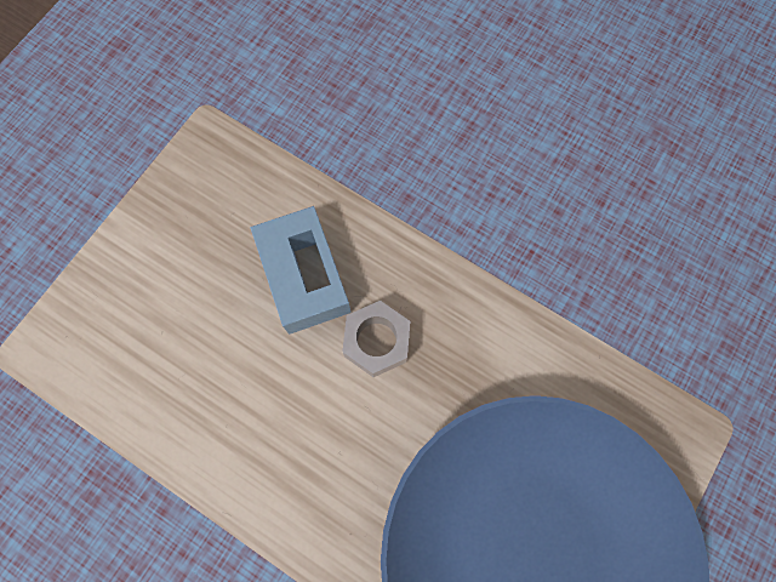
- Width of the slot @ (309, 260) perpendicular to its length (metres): 0.015
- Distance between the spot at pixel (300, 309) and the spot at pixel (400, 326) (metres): 0.061
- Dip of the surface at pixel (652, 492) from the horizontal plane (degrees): 45
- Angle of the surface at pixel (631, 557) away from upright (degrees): 64
